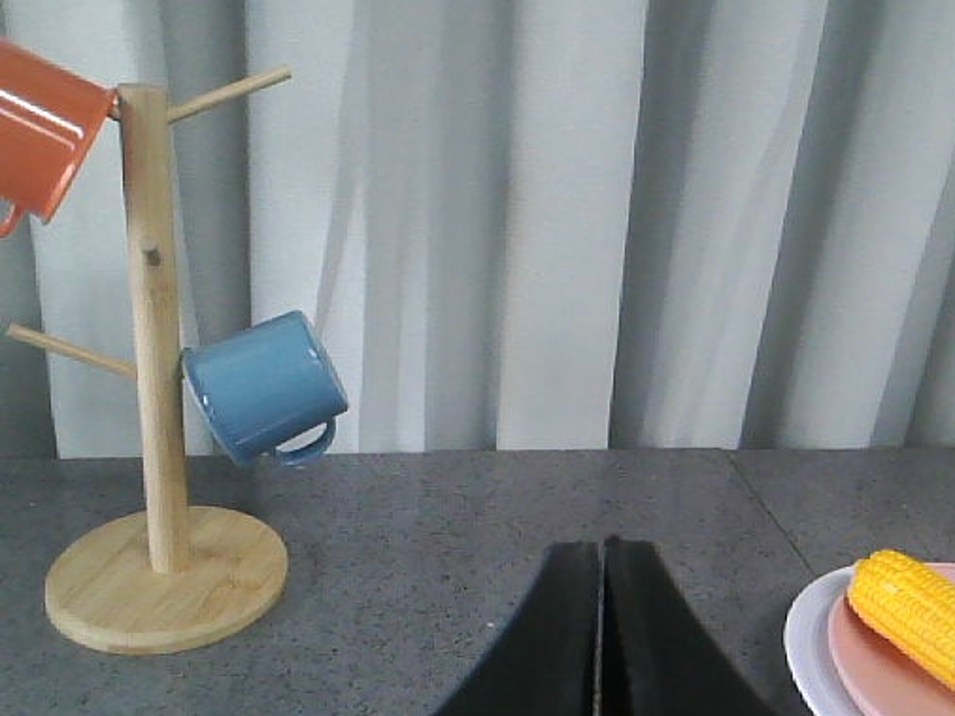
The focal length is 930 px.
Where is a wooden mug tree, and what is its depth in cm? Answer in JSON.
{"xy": [170, 577], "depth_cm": 54.9}
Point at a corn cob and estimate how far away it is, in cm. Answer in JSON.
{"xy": [946, 631], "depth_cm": 51.7}
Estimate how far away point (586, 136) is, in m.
0.646
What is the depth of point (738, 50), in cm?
65.9
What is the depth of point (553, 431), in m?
0.764
